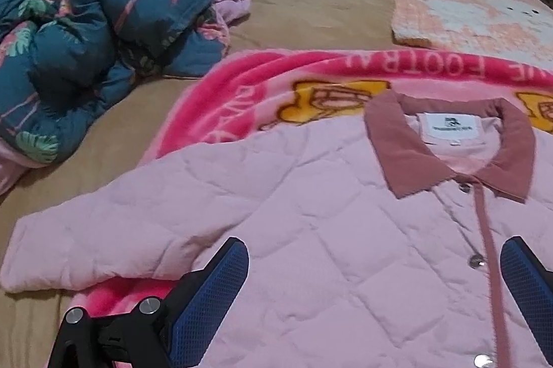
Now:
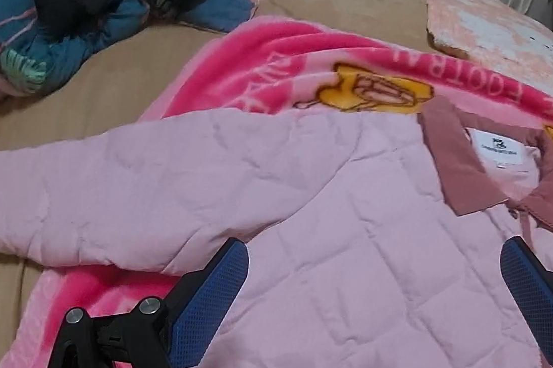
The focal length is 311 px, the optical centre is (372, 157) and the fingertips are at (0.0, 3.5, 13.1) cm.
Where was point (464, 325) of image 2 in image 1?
[402, 301]
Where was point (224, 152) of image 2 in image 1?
[192, 179]
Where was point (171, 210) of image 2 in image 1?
[155, 229]
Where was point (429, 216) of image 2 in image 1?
[370, 203]
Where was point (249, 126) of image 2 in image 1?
[212, 155]
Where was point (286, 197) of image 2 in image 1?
[239, 207]
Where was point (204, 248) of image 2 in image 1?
[179, 253]
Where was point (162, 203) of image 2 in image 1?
[148, 226]
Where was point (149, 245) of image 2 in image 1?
[140, 257]
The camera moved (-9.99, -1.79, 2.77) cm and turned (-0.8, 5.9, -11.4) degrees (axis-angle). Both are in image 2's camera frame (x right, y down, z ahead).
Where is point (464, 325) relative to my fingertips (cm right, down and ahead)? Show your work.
In image 1: (402, 301)
Lens distortion: too large to triangulate
Estimated depth ≈ 22.0 cm
Right of the camera ≈ 7.6 cm
Down from the camera ≈ 13.9 cm
Offset = (right, down, depth) - fingertips = (7.6, 13.9, 22.0) - (0.0, 3.5, 13.1) = (7.6, 10.4, 8.9) cm
Between the fingers? no
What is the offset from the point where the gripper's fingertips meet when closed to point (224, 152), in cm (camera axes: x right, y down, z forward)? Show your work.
In image 1: (192, 179)
Lens distortion: too large to triangulate
Estimated depth ≈ 26.1 cm
Right of the camera ≈ -13.6 cm
Down from the camera ≈ -0.5 cm
Offset = (right, down, depth) - fingertips = (-13.6, -0.5, 26.1) - (0.0, 3.5, 13.1) = (-13.6, -4.0, 13.0) cm
Between the fingers? no
